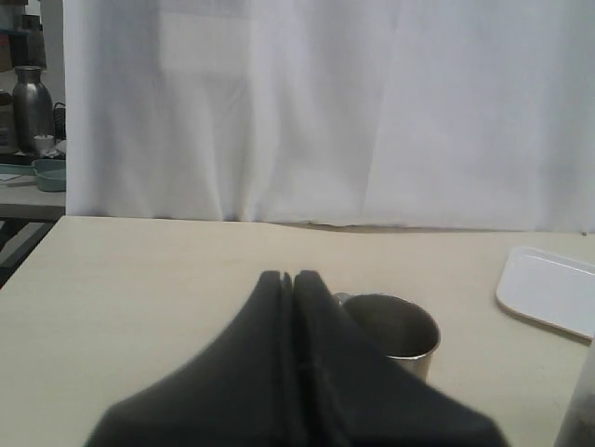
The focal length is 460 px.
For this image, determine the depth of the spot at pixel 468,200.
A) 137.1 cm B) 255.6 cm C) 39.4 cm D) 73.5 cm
D
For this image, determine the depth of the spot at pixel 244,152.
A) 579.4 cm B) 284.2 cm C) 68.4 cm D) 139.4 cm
C
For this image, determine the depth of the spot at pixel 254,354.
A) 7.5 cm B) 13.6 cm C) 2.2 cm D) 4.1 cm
A
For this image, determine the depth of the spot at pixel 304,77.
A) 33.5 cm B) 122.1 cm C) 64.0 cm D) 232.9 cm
C
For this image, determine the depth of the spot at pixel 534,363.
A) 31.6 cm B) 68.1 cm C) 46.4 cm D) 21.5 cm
C
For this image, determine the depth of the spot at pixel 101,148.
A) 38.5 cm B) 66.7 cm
B
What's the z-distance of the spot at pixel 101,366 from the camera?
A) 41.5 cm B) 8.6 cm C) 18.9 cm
A
